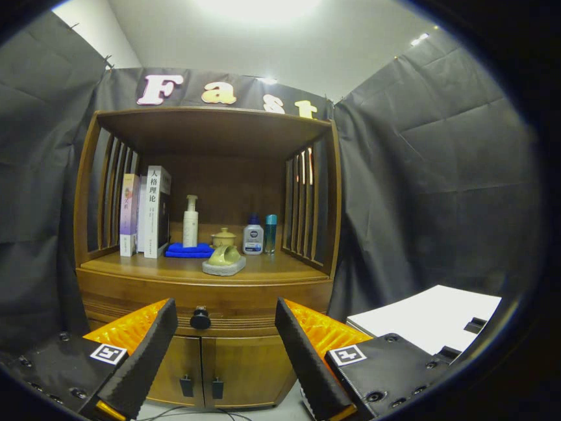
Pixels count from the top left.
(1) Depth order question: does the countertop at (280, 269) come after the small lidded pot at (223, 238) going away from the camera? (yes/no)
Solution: No
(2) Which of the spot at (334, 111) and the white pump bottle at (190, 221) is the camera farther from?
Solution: Looks like the spot at (334, 111).
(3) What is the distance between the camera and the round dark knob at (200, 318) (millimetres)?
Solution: 292 mm, roughly.
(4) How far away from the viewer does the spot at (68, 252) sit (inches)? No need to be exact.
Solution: It's 22 in away.
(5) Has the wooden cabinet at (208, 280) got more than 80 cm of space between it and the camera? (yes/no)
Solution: No
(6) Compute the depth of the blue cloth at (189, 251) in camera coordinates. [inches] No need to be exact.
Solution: 20 in, roughly.
